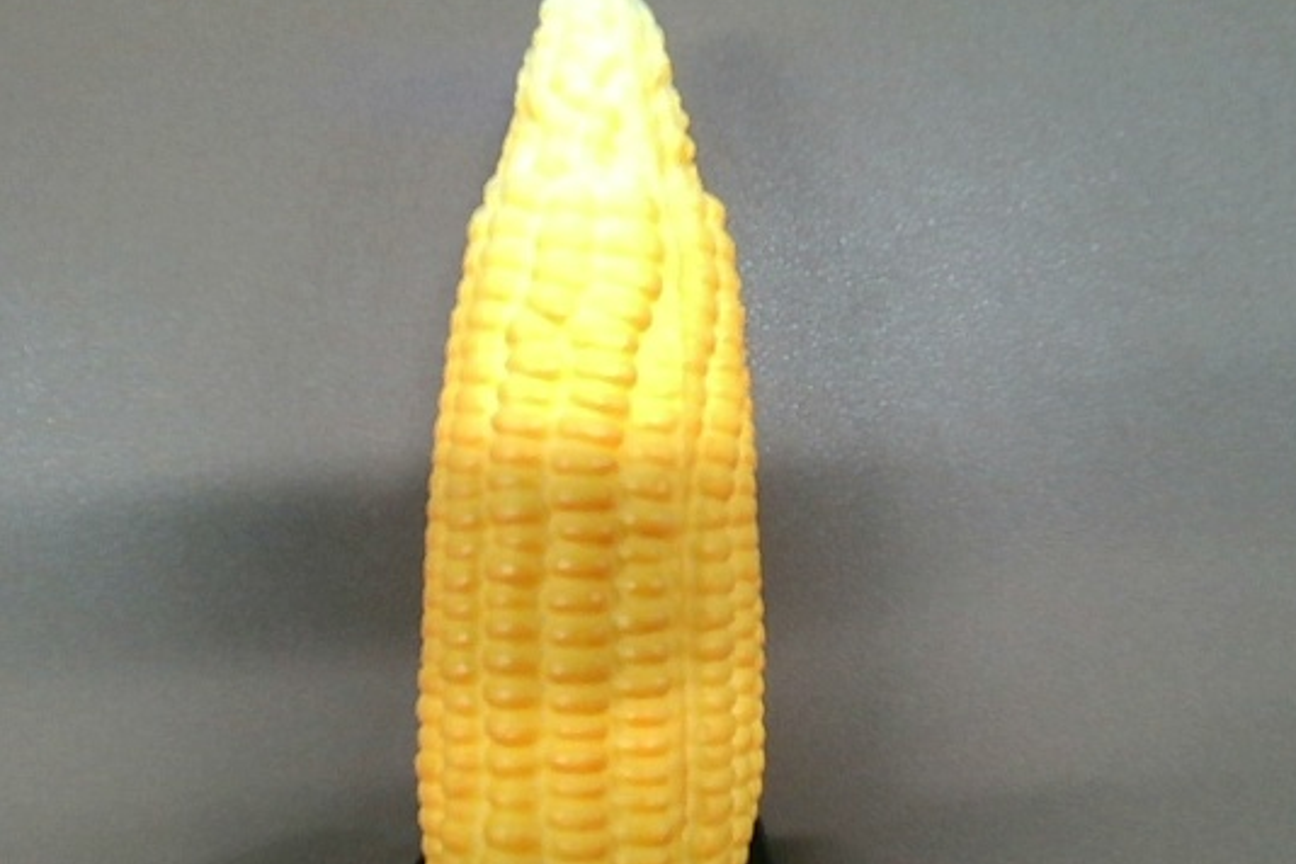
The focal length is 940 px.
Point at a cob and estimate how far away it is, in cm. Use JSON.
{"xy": [590, 763], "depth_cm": 11.6}
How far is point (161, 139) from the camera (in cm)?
14.7
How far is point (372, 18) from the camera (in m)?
0.145
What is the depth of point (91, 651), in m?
0.155
